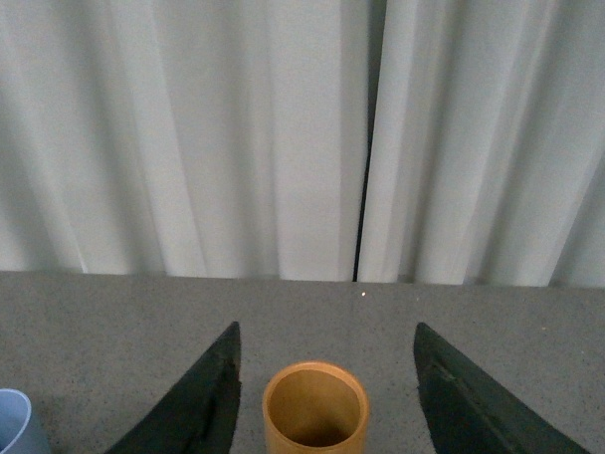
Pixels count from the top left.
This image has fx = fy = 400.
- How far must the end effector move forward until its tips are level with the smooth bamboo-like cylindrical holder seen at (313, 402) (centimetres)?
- Approx. 15.1 centimetres
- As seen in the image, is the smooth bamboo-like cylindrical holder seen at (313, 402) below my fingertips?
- Yes
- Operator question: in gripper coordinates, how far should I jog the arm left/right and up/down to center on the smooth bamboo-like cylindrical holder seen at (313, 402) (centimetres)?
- Right by 1.4 centimetres, down by 22.0 centimetres
